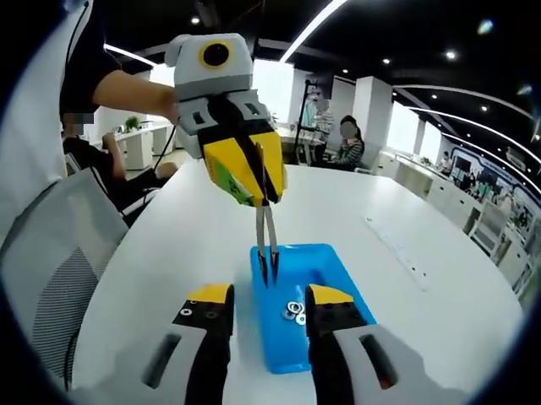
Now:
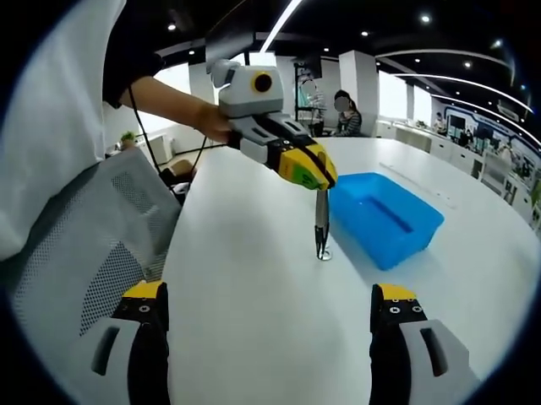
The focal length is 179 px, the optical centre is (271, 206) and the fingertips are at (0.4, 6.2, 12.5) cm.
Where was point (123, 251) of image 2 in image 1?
[80, 256]
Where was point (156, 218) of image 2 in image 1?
[105, 236]
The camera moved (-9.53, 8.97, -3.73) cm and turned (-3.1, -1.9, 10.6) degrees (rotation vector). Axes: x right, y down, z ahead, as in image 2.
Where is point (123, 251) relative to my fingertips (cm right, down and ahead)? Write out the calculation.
Same point in image 1: (80, 256)
Lens distortion: too large to triangulate
Depth by eye ≈ 17.5 cm
Right of the camera ≈ -19.9 cm
Down from the camera ≈ 6.1 cm
Offset = (right, down, depth) - fingertips = (-19.9, 6.1, 17.5) - (0.4, 6.2, 12.5) = (-20.3, -0.1, 5.0) cm
If I closed now, would that point be between the fingertips? no
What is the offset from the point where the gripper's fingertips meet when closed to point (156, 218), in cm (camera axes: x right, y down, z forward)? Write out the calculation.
Same point in image 1: (105, 236)
Lens distortion: too large to triangulate
Depth by eye ≈ 26.5 cm
Right of the camera ≈ -19.9 cm
Down from the camera ≈ 2.1 cm
Offset = (right, down, depth) - fingertips = (-19.9, 2.1, 26.5) - (0.4, 6.2, 12.5) = (-20.3, -4.1, 14.0) cm
If I closed now, would that point be between the fingertips? no
